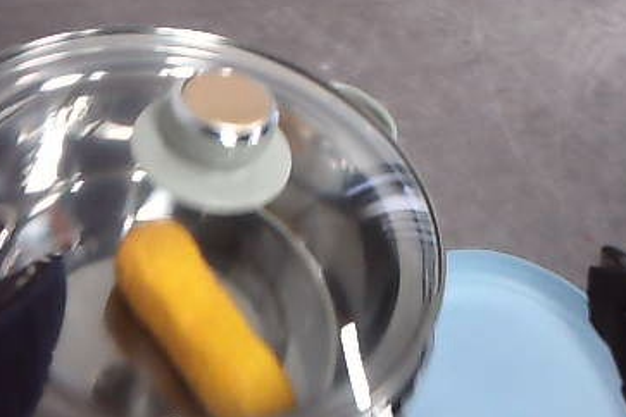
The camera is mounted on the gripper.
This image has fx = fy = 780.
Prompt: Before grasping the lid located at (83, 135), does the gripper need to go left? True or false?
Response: true

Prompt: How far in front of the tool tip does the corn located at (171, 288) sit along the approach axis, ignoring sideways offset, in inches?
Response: I'd say 8.7 inches.

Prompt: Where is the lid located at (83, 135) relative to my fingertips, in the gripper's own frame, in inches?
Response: It's 5.1 inches to the left, 3.1 inches down and 10.3 inches forward.

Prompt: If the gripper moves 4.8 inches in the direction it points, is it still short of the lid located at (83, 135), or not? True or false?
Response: true

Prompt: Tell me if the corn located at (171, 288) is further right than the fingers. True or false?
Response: false

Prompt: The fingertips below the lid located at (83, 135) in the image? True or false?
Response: True.

